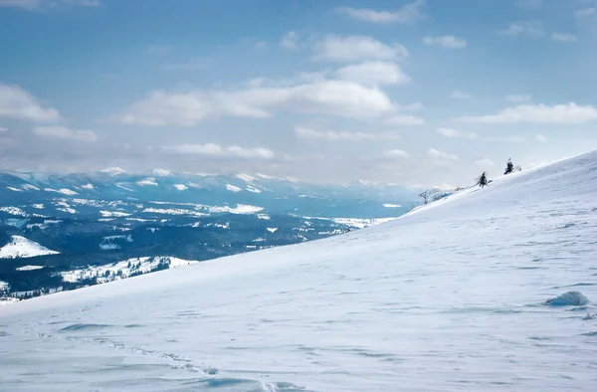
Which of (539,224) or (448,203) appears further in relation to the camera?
(448,203)

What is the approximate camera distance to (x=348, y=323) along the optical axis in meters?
9.45

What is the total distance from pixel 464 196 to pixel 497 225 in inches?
1004

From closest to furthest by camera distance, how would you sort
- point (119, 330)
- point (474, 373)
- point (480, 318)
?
point (474, 373) < point (480, 318) < point (119, 330)

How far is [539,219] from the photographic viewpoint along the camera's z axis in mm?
21922

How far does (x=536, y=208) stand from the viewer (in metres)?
26.1

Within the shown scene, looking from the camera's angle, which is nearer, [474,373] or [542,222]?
[474,373]

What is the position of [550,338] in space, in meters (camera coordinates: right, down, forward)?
(4.37, 2.47, 6.95)

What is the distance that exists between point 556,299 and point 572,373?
3.72 m

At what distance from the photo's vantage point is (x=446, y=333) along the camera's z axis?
7.86 metres

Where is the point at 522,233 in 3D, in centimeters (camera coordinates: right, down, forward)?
(1063, 177, 1900)

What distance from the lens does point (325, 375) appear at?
6215 mm

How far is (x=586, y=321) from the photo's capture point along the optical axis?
750 centimetres

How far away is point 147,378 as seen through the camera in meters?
6.70

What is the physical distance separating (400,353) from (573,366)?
252 cm

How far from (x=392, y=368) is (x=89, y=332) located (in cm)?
969

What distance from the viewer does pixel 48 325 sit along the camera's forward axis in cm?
1443

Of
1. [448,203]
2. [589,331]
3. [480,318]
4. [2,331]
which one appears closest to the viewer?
[589,331]

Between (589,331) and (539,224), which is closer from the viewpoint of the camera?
(589,331)

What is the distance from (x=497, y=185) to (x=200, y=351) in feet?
149

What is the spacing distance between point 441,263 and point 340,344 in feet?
30.9

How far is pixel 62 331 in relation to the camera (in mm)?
12734

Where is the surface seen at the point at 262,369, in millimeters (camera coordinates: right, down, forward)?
(-608, 2908, 6715)
